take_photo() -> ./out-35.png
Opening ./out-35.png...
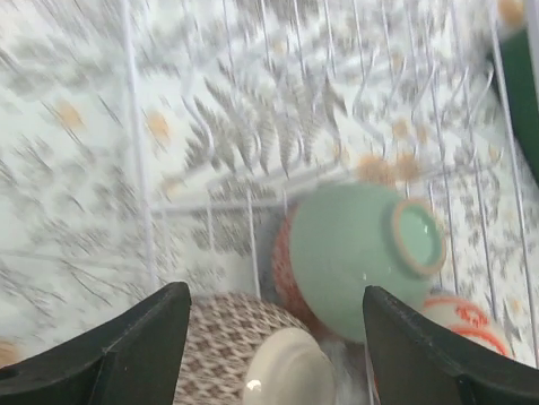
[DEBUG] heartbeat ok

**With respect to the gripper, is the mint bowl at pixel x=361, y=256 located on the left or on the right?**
Right

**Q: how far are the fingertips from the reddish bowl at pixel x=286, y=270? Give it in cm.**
15.5 centimetres

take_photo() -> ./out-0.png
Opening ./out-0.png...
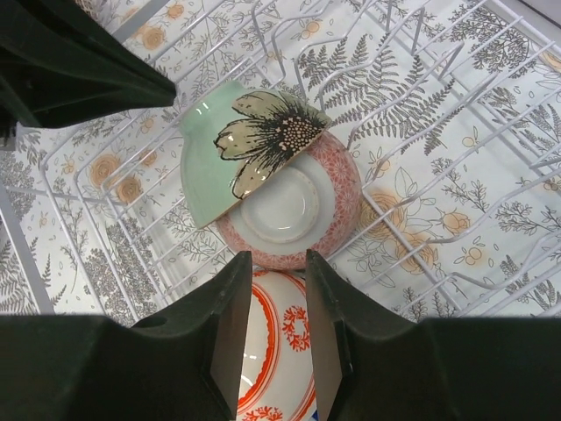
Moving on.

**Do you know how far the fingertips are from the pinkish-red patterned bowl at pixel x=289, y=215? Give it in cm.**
6.3 centimetres

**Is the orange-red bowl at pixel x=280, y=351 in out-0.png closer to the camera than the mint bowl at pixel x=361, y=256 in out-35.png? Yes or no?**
Yes

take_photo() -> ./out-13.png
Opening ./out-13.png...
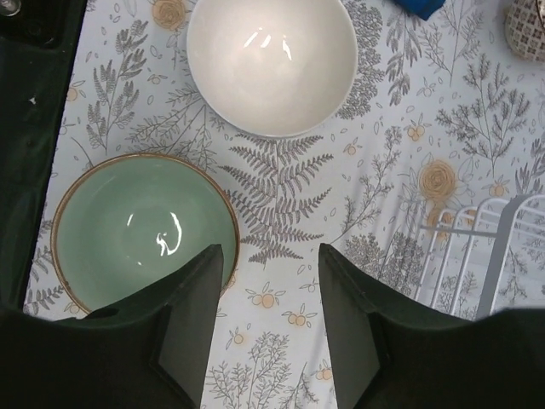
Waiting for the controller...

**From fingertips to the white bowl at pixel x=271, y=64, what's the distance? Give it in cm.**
19.5 centimetres

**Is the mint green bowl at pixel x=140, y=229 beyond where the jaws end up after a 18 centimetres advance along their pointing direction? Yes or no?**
No

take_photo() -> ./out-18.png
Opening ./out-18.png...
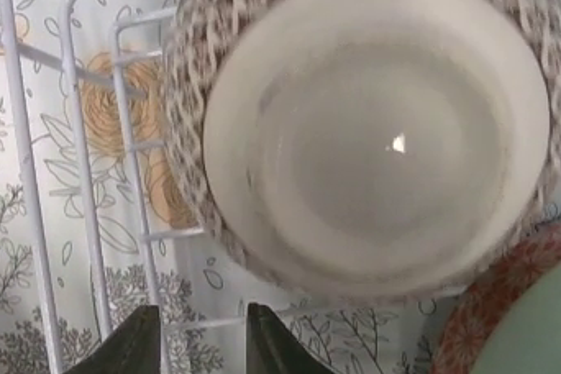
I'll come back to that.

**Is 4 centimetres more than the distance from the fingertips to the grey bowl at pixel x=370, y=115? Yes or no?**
No

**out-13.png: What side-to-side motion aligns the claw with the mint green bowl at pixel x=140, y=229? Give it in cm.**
Left 10.5 centimetres

